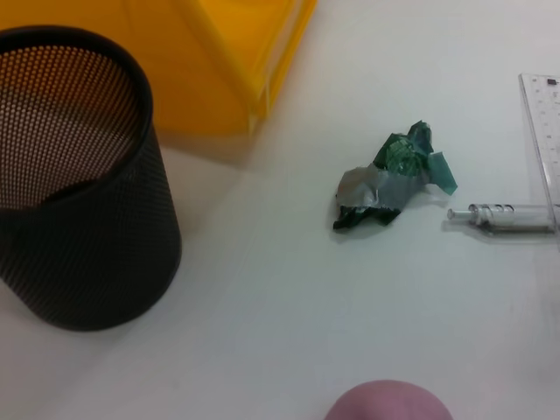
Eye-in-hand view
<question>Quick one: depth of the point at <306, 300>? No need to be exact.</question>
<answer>25 cm</answer>
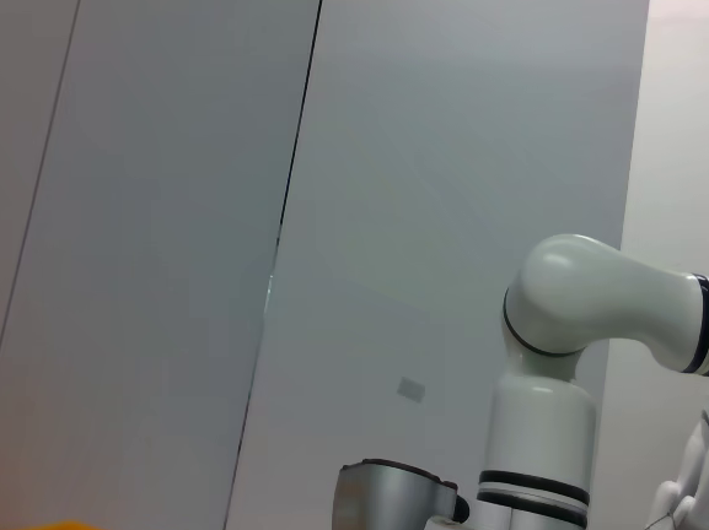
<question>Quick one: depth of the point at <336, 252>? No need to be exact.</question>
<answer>90 cm</answer>
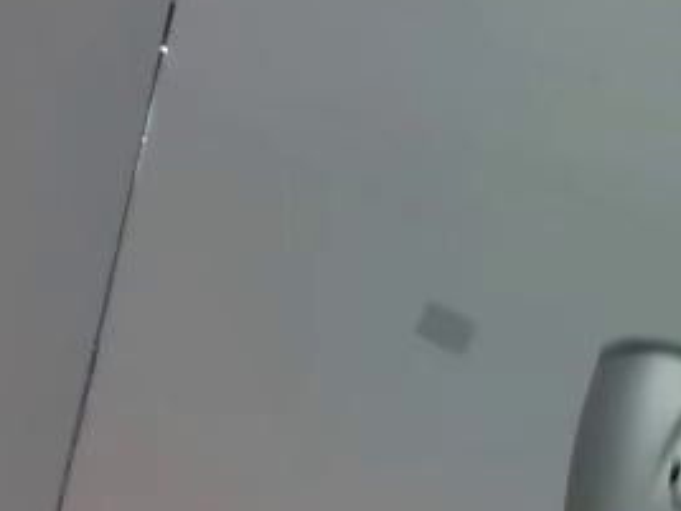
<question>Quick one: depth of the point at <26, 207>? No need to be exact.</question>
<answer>79 cm</answer>
